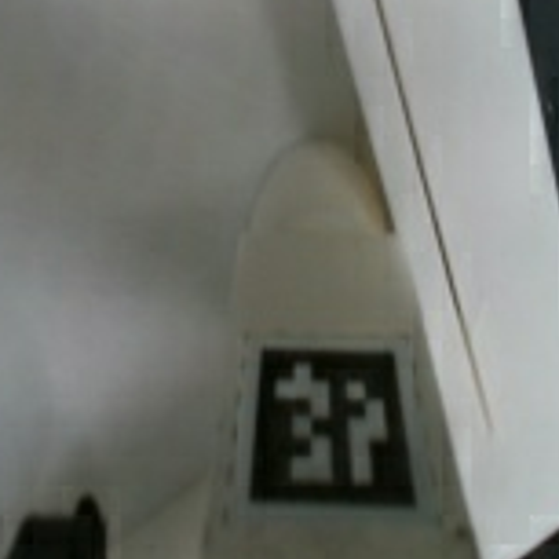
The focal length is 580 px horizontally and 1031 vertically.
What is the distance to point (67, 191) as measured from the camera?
0.450 feet

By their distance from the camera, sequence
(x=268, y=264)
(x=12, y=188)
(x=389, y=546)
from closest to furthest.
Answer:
1. (x=389, y=546)
2. (x=268, y=264)
3. (x=12, y=188)

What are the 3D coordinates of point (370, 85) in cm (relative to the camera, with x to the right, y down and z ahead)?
(1.6, -2.0, 10.2)

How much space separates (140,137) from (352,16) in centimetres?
5.6

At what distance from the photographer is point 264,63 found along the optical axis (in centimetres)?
12.7

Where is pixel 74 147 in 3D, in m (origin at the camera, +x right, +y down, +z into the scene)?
(-0.047, -0.017, 0.134)

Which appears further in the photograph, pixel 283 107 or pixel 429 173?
pixel 283 107

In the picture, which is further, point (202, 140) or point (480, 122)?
point (202, 140)

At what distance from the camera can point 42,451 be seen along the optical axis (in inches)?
6.10

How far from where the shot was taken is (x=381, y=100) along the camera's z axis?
103 mm

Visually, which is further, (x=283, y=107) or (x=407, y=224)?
(x=283, y=107)

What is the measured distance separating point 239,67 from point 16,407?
0.078 m

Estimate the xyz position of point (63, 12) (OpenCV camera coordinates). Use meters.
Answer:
(-0.047, -0.033, 0.127)

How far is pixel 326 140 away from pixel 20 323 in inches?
3.16

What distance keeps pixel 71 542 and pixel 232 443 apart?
2.6cm

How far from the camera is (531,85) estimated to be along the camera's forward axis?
10.1 centimetres

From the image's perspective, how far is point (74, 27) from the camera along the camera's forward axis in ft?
0.419

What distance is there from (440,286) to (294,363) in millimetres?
41

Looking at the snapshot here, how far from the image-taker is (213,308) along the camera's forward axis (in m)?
0.142

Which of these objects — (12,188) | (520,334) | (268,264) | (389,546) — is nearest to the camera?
(389,546)

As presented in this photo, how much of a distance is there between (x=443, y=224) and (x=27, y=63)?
0.092 metres

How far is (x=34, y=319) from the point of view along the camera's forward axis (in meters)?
0.146

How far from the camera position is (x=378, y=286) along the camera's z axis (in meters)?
0.096
